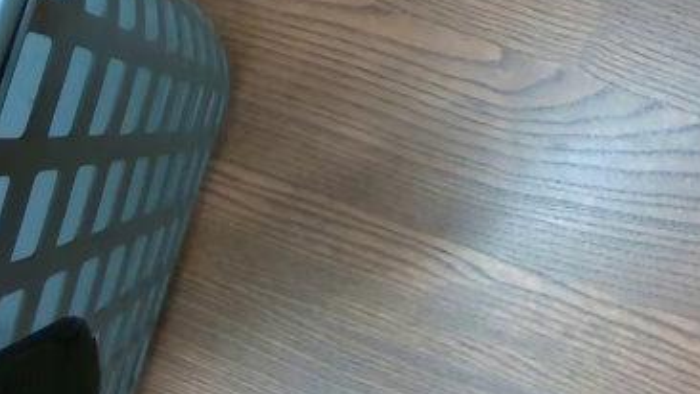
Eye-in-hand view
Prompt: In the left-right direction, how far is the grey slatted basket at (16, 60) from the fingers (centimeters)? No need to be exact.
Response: Left: 9 centimeters

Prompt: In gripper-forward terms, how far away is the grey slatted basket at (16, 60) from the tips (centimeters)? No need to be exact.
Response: About 6 centimeters

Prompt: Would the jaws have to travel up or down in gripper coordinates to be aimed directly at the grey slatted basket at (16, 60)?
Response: Up

